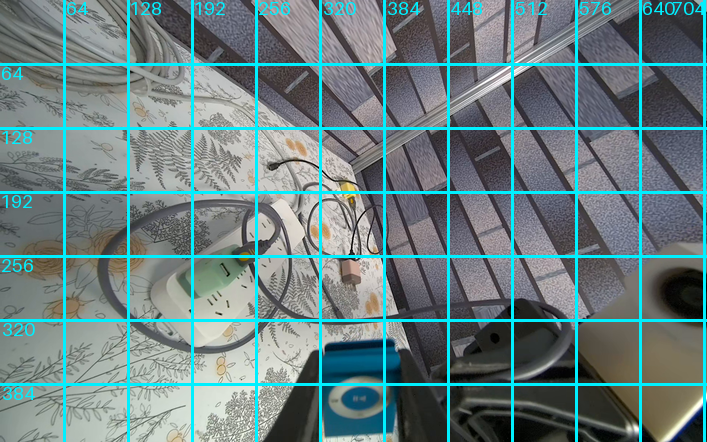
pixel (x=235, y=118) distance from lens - 43.8cm.
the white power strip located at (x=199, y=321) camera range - 23.3cm.
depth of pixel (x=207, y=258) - 23.2cm.
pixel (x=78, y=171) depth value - 22.1cm.
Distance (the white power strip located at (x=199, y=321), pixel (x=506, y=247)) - 72.3cm.
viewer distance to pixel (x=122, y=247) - 22.7cm.
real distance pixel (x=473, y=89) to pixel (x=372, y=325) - 71.9cm.
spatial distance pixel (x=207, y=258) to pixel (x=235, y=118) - 29.7cm.
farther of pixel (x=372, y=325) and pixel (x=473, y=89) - Pixel (x=473, y=89).
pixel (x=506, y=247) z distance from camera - 69.0cm.
